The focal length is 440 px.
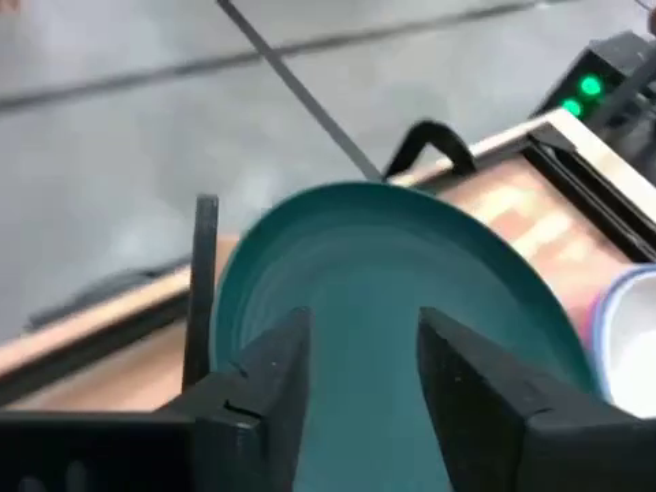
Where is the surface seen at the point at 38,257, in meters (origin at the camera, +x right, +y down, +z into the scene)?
(-0.802, 0.032, 1.219)

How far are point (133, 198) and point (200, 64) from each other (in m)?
0.768

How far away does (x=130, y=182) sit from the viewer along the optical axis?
1.446 meters

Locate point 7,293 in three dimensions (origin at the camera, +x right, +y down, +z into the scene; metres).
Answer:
(-0.837, 0.123, 1.145)

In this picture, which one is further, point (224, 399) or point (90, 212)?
point (90, 212)

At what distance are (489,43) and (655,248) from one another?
8.068 ft

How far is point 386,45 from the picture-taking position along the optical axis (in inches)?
92.05

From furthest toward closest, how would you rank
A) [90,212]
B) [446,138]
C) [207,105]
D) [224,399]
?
1. [207,105]
2. [90,212]
3. [446,138]
4. [224,399]

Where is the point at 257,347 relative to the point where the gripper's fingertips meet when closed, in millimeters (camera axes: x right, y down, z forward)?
(-23, -2, -32)

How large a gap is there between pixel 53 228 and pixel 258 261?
4.311ft

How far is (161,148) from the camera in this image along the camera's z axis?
1561 mm

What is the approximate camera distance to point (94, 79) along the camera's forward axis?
1.661 m

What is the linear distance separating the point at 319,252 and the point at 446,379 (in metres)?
0.161

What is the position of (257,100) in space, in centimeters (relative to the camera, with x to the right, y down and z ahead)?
(-29.1, -60.3, 183.7)

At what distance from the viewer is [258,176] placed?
160.6 centimetres

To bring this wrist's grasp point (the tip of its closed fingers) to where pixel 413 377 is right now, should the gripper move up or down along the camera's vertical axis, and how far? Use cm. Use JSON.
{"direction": "down", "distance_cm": 4.8}

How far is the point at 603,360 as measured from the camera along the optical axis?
0.766 feet

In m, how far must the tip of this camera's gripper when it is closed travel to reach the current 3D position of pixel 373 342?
0.123

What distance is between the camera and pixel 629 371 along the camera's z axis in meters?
0.271

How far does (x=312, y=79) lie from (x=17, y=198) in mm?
1266

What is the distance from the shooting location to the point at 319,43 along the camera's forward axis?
218.4cm

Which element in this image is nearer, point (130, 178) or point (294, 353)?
point (294, 353)

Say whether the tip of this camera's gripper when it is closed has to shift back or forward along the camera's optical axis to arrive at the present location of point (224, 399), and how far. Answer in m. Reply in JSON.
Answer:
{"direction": "back", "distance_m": 0.049}

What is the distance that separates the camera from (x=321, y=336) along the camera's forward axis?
8.65 inches

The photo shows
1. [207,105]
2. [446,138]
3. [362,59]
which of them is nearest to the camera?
[446,138]

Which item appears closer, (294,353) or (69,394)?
(294,353)

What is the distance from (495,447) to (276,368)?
3.6 centimetres
